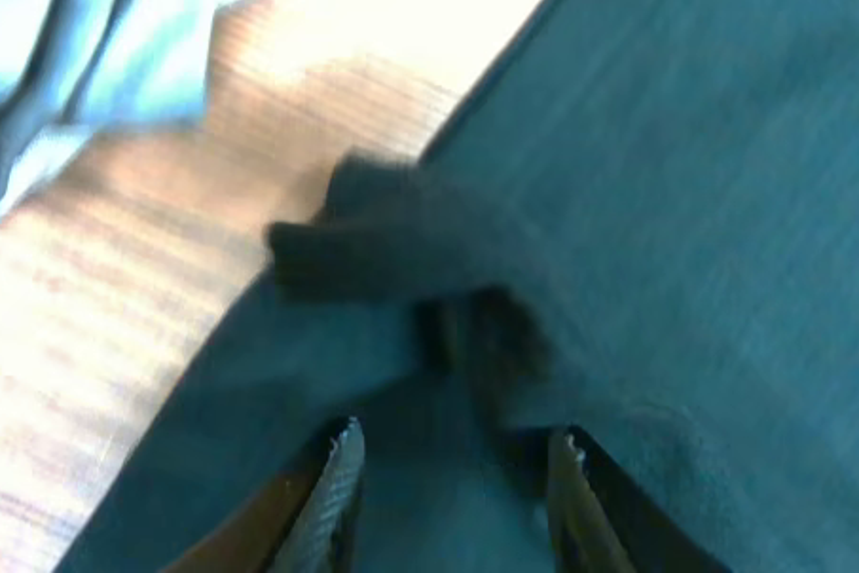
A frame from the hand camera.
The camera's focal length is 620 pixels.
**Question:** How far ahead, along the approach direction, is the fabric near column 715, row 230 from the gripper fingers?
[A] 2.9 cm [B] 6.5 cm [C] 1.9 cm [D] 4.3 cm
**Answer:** B

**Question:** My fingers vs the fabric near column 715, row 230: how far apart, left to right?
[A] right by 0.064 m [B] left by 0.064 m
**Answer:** A

